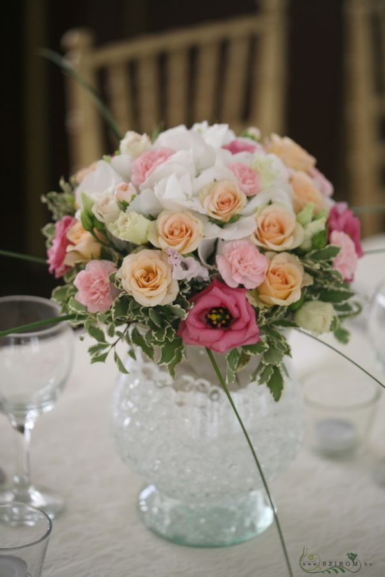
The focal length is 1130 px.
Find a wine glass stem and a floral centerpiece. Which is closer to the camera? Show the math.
Wine glass stem: pixel (22, 454), depth ≈ 102.9 cm
Floral centerpiece: pixel (203, 248), depth ≈ 92.1 cm
Compare the depths: 92.1 < 102.9
Answer: floral centerpiece
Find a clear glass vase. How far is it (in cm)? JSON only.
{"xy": [203, 447], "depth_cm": 97.3}
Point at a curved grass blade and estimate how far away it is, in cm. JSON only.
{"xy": [85, 85], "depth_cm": 103.7}
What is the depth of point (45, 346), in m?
1.027
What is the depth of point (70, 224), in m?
0.966
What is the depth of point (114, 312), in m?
0.895
